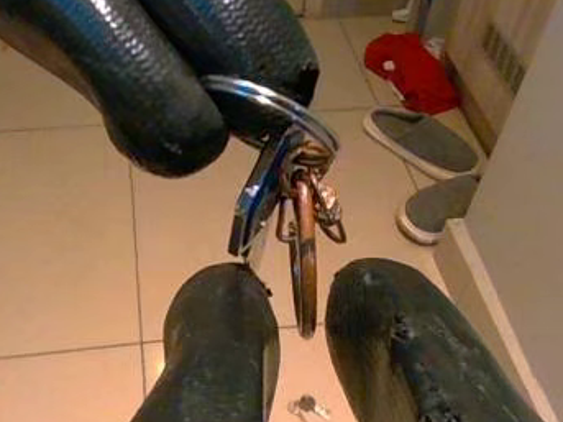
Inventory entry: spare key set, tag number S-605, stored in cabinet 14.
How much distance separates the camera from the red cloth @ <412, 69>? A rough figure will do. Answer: about 128 cm
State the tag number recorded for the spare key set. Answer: The tag number for the spare key set is S-605.
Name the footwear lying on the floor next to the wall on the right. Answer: a pair of grey slip-on shoes
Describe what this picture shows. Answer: Dark gripper fingers hold a metal ring with keys or similar metal pieces hanging from it, above a tiled floor with grey shoes, a red cloth and another small metal item.
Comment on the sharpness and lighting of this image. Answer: The image is somewhat soft and grainy, with warm indoor lighting.
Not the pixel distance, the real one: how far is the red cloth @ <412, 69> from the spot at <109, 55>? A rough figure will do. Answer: about 125 cm
